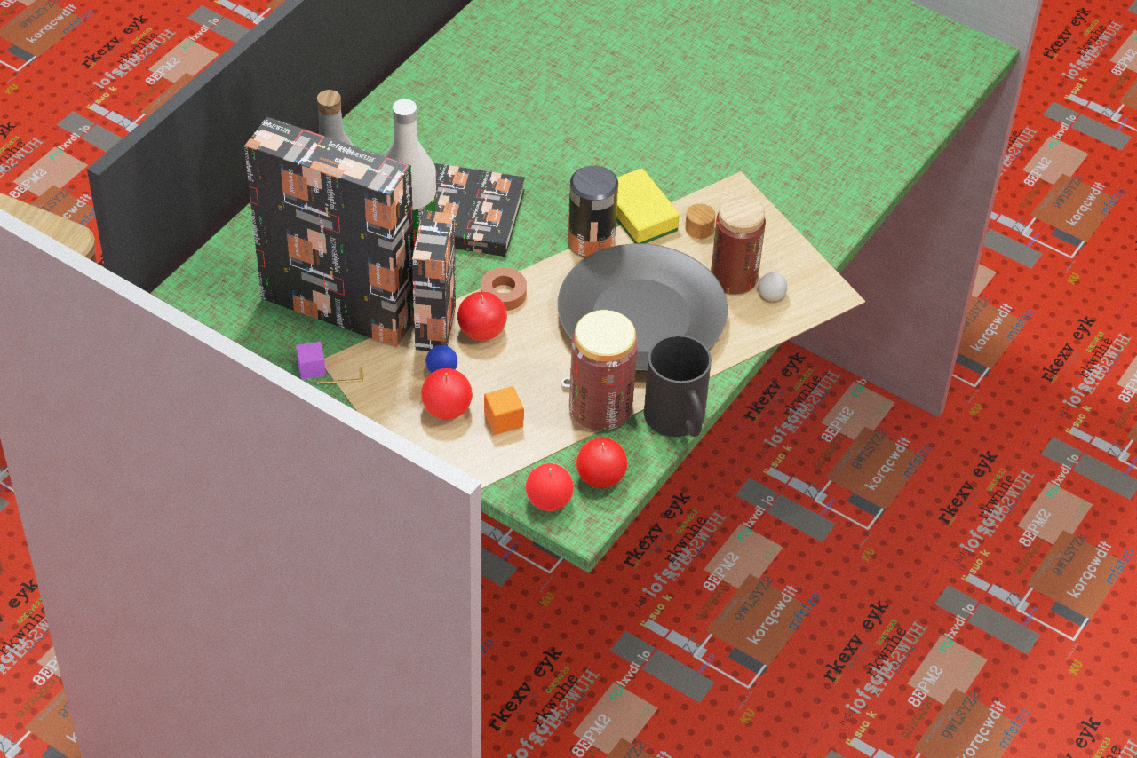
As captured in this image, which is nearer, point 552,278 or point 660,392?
point 660,392

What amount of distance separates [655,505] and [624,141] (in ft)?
2.91

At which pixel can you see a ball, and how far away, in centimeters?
(441,359), 304.5 centimeters

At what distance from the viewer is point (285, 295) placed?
3.13 meters

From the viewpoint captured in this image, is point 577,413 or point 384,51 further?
point 384,51

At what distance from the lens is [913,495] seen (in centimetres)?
408.5

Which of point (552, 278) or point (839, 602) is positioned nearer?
point (552, 278)

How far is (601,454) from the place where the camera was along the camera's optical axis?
292.8 centimetres

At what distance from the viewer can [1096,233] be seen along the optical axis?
14.794 feet

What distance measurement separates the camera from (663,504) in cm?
405.6

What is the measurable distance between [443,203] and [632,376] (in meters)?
0.45

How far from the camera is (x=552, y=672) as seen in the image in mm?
3827

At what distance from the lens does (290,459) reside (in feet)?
8.52

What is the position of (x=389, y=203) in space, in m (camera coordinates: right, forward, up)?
(-0.223, 2.897, 0.219)

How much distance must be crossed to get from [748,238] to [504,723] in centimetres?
105.7

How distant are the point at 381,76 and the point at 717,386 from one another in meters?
0.78

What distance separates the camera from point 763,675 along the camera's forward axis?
383.6 cm

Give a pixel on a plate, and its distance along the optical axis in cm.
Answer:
[646, 294], 317.7 cm

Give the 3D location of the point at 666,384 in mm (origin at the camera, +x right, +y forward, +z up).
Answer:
(125, 2948, -7)
